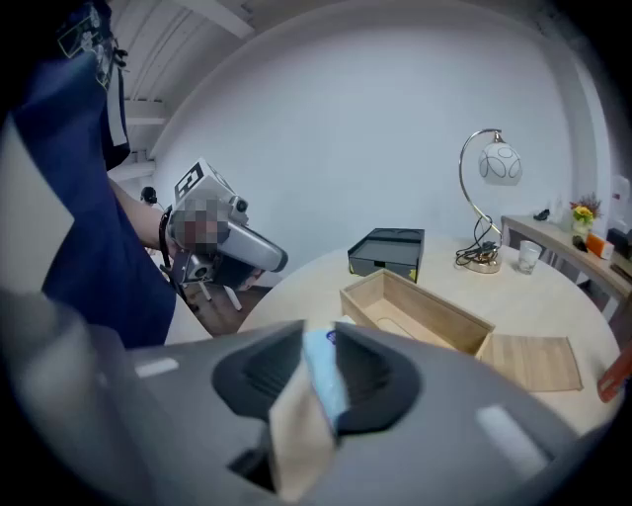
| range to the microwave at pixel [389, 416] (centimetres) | Not in the image |
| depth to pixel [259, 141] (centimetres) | 107 |
